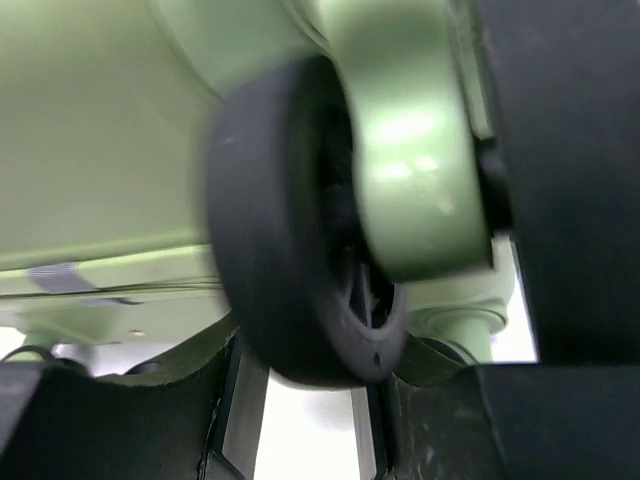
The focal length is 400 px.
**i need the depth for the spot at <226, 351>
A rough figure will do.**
Roughly 9 centimetres.

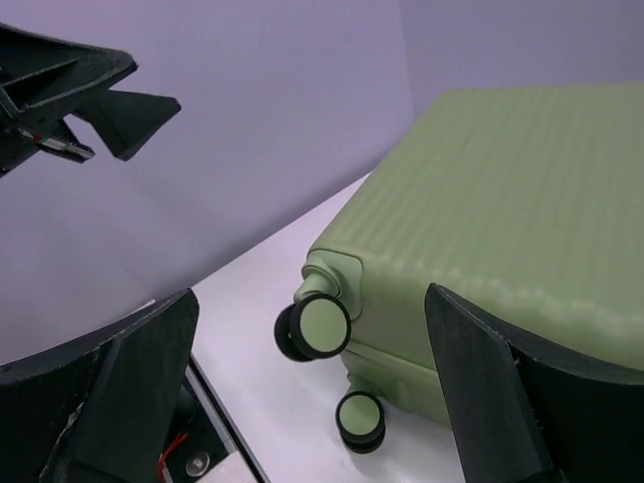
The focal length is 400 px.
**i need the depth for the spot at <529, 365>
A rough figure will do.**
Roughly 8 centimetres.

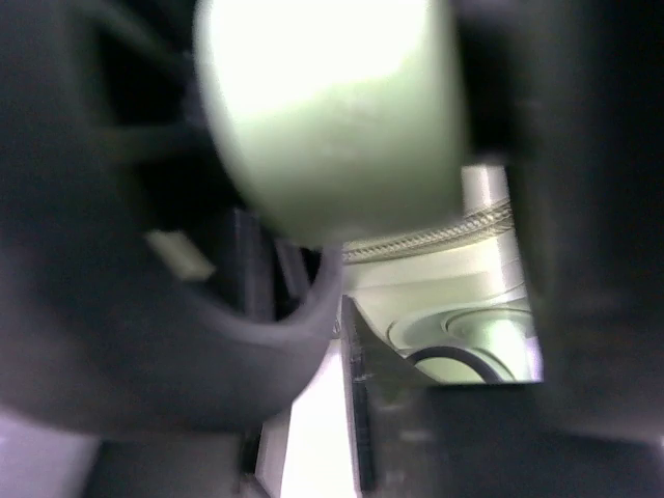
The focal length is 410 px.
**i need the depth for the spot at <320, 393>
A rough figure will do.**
Roughly 23 centimetres.

